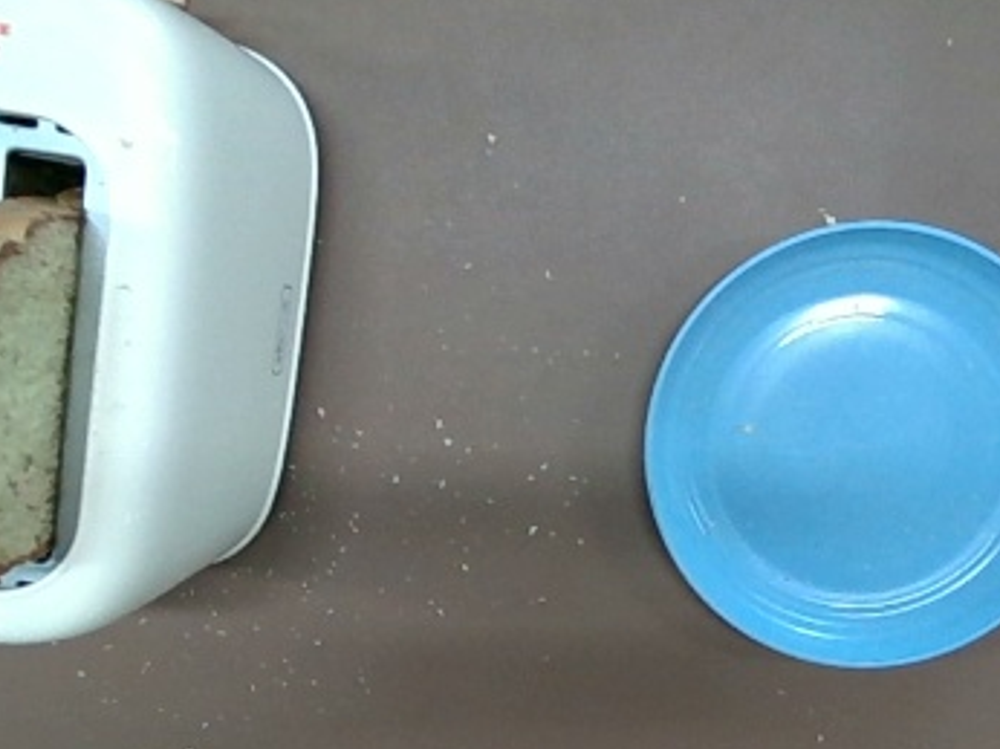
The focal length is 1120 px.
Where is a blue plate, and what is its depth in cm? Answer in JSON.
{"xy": [877, 412], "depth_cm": 50.8}
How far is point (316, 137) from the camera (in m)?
0.498
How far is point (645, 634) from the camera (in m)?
0.530
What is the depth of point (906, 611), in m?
0.515
